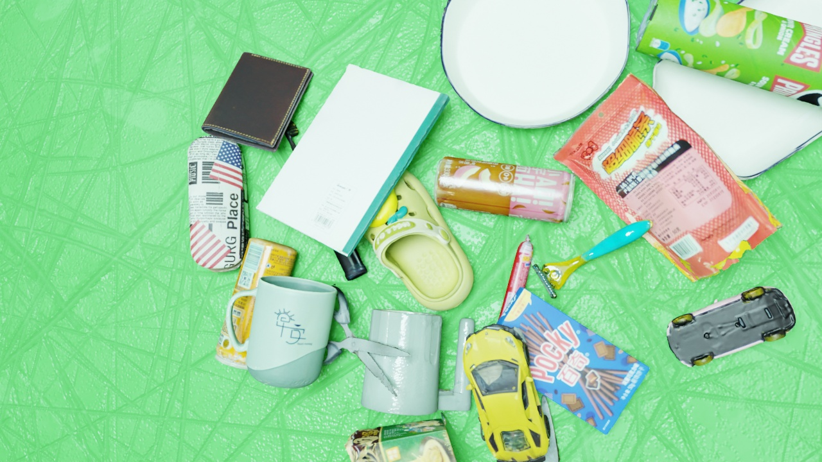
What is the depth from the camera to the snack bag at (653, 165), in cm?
60.7
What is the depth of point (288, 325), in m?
0.59
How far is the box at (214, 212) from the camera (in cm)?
69.4
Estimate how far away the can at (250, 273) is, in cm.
68.6
